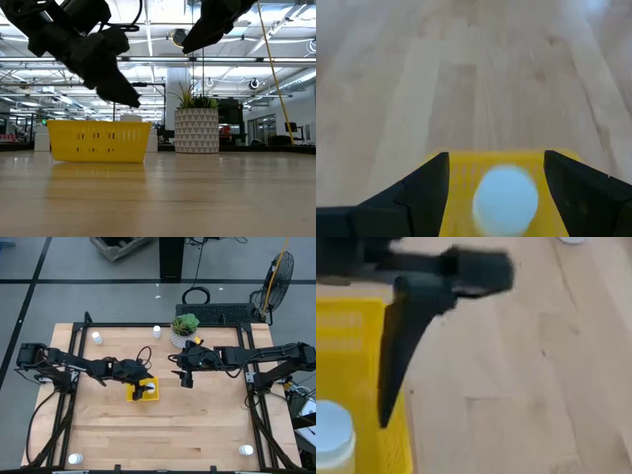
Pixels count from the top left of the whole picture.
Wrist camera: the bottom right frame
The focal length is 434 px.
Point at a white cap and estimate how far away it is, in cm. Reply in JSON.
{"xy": [323, 437], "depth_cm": 25.4}
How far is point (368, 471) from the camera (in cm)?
32.8
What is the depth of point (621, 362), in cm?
43.3
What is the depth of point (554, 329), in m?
0.44
